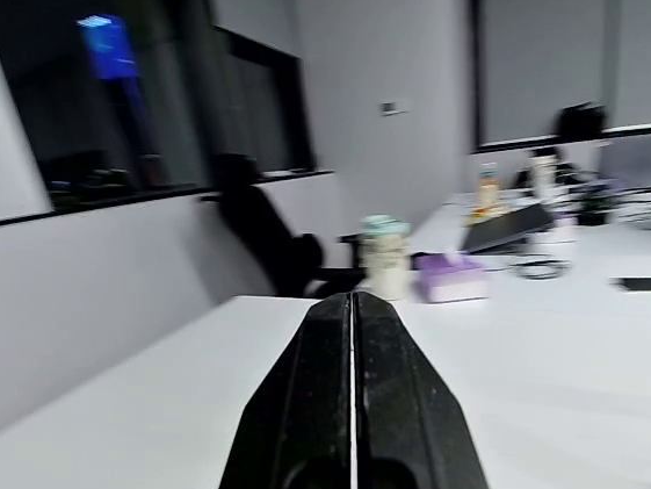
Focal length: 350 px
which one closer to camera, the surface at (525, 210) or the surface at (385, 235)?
The surface at (385, 235) is nearer.
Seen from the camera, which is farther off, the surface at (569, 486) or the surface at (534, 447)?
The surface at (534, 447), I'd say.
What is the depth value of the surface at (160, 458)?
I'd estimate 0.337 m.
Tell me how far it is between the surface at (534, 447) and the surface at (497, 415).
About 0.046 m, straight-line.
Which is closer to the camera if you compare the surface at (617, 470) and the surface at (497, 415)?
Pretty sure it's the surface at (617, 470).
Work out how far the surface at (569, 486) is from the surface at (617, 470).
Close to 0.045 m.
